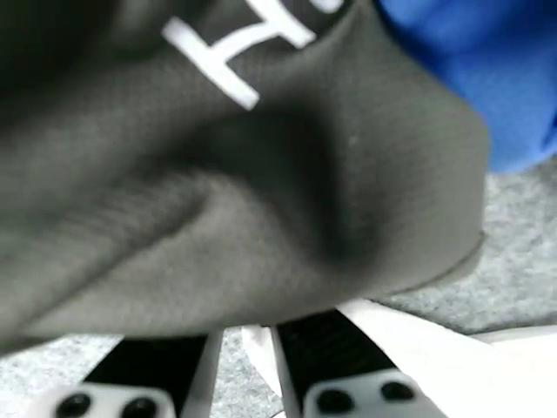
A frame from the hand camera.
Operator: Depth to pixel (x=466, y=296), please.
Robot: 0.117 m.
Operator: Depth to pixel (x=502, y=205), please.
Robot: 0.097 m.
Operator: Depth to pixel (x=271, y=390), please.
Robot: 0.146 m.
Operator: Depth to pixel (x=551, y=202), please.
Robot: 0.096 m.
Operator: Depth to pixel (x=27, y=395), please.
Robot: 0.152 m.
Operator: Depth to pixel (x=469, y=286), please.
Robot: 0.114 m.
